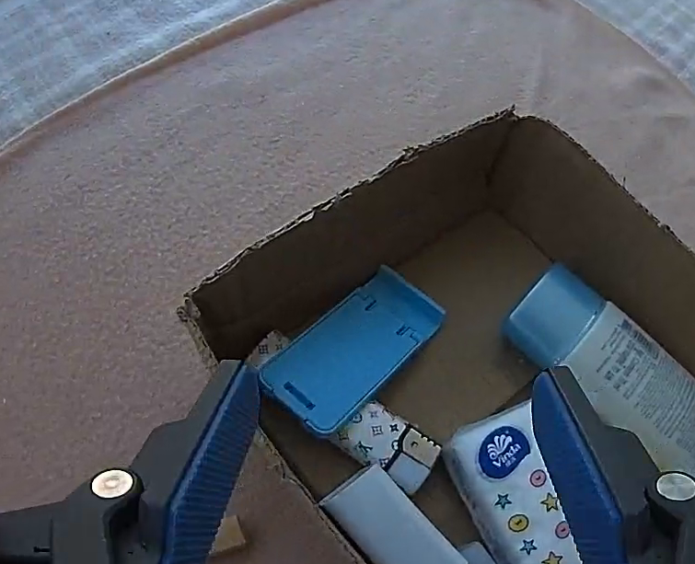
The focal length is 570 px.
Given the point at (458, 395) and the point at (243, 167), the farther one from the lens is the point at (243, 167).
The estimated depth of the point at (304, 545) from the camera is 20.0 cm.
Seen from the camera, the point at (390, 206) lies at a depth of 22.1 cm.
Depth comparison of the point at (655, 210) and the point at (545, 384): the farther is the point at (655, 210).
The scene depth at the point at (19, 11) is 34.2 cm.
